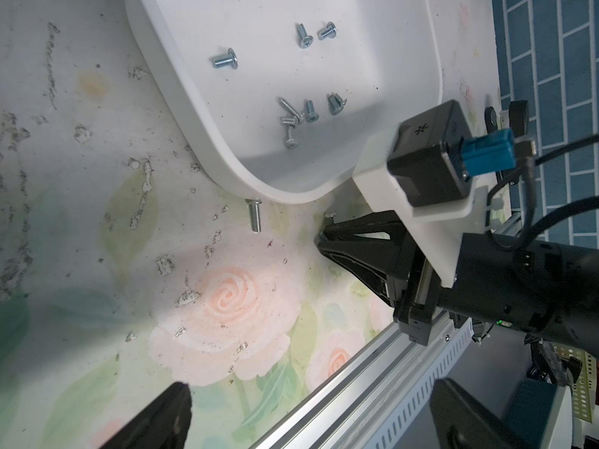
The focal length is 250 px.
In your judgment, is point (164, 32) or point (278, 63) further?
point (278, 63)

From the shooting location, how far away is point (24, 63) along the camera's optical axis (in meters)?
0.134

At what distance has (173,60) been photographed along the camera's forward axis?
0.111 m

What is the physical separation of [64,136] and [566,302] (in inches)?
11.27

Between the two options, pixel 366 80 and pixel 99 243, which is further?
pixel 366 80

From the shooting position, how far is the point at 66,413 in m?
0.133

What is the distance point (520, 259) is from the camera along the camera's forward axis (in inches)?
5.94

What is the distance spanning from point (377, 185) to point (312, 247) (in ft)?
0.383

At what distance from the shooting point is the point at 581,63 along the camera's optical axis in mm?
477

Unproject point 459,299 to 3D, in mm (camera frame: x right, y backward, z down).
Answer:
(106, -159, 46)

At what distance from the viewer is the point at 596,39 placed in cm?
45.8

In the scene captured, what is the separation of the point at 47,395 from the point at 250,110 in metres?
0.197

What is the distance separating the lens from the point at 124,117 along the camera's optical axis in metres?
0.155

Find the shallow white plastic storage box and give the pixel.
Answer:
[209,127]

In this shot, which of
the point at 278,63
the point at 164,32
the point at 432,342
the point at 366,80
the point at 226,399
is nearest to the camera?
the point at 164,32

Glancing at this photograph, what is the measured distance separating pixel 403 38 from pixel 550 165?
0.554 metres

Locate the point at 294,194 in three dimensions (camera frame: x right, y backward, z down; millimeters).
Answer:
(-2, -142, -15)

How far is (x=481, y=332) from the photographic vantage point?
1.418ft
